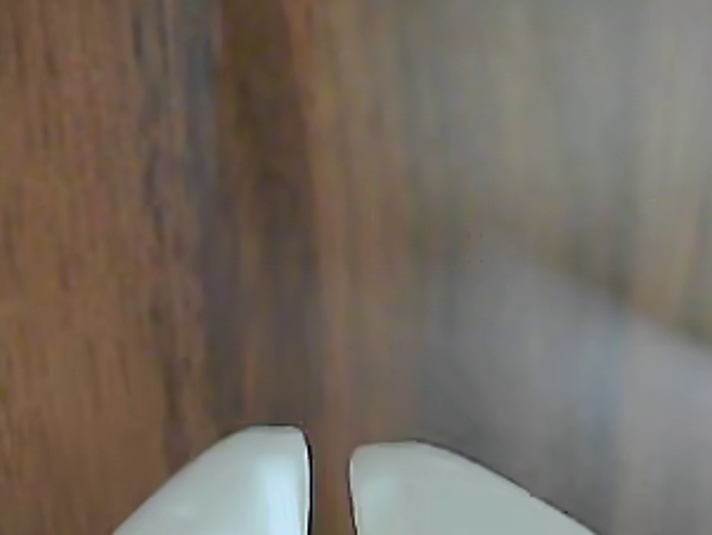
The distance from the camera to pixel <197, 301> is 130mm.
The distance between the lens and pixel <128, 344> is 128mm.
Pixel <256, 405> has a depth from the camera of 140mm.
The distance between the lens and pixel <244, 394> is 138mm.
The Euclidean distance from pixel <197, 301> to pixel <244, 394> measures 15mm.
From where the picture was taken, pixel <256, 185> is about 128mm away.
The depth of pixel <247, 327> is 135mm.
